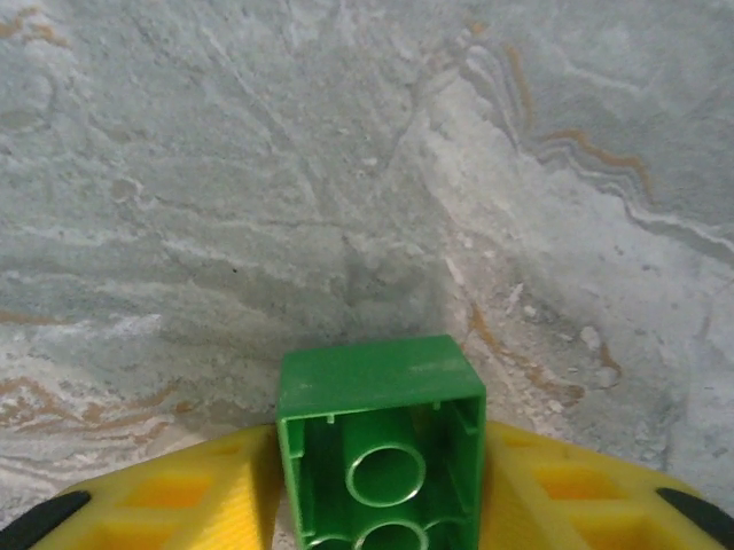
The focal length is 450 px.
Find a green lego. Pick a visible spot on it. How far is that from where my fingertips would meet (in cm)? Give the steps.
Where the fingertips would meet: at (373, 444), depth ≈ 9.3 cm
Green lego: at (381, 421), depth ≈ 7.7 cm
Forward = object depth − fingertip depth = 7.7 − 9.3 = -1.6 cm
Right of the fingertips ≈ 0.1 cm
Down from the fingertips ≈ -1.0 cm
Distance = √(forward² + right² + down²) = √((-1.6)² + 0.1² + (-1.0)²) = 1.9 cm
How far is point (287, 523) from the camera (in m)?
0.101
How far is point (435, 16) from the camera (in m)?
0.071
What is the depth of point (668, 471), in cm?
11.0
